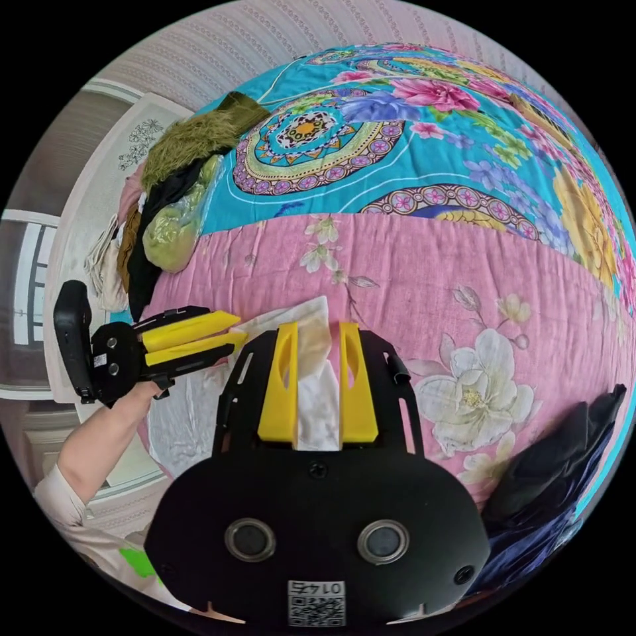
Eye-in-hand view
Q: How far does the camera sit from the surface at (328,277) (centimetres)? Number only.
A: 18.0
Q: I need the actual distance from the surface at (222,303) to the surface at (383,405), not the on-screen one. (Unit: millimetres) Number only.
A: 247
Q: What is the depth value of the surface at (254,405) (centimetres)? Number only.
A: 6.8
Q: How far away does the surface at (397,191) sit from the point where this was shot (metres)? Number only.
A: 0.159
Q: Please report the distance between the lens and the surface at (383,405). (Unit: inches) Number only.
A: 2.7
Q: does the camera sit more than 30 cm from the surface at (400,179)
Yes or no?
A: No
